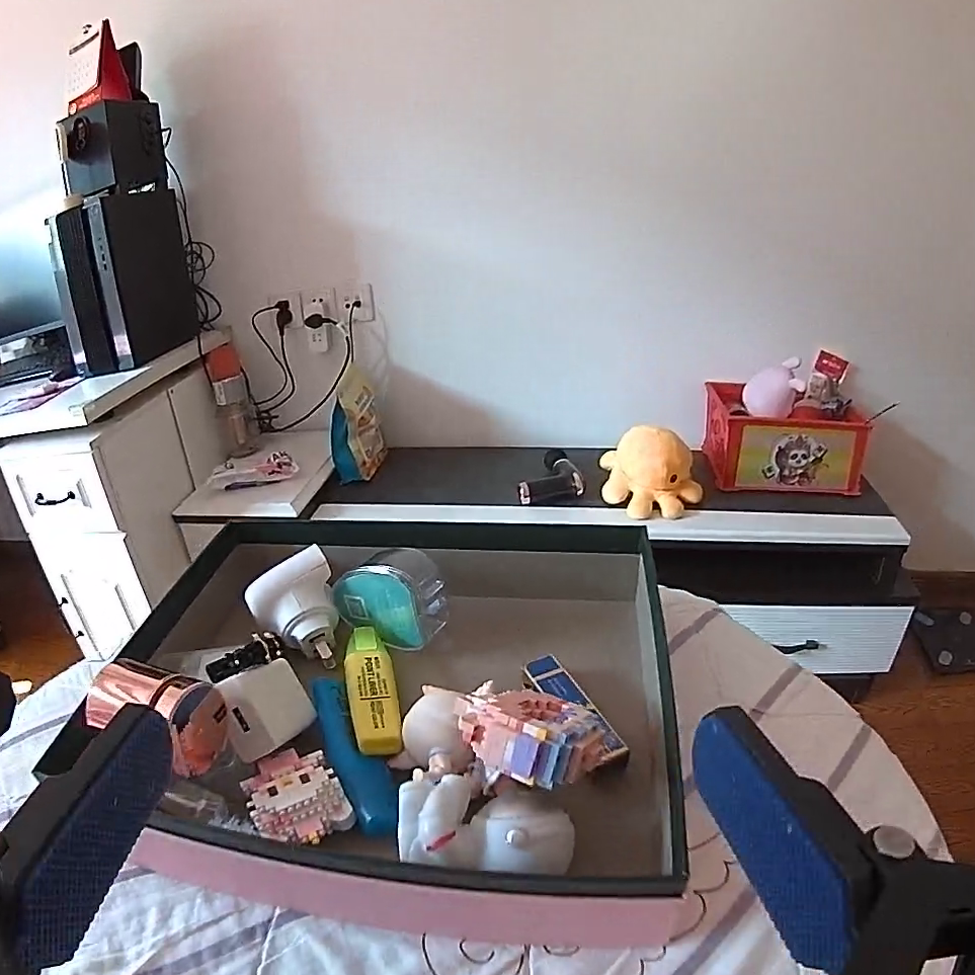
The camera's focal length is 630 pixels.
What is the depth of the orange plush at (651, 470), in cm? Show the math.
True size ≈ 16.5 cm
Edges: (651, 426), (651, 516)
Apparent size = 516 - 426 = 90 px
Distance from the camera = focal length · true size / apparent size = 630 · 16.5 / 90 = 115.5 cm
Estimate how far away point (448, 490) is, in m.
1.25
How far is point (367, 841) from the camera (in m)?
0.25
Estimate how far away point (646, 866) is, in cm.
22.6
